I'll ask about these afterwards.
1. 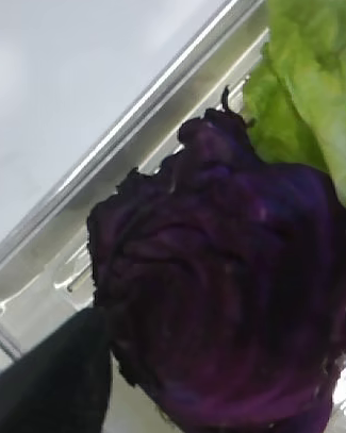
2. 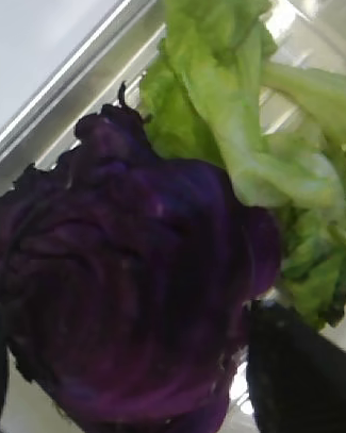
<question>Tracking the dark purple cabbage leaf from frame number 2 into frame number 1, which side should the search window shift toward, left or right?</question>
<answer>Right</answer>
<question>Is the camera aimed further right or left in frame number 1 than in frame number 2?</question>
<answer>Left</answer>
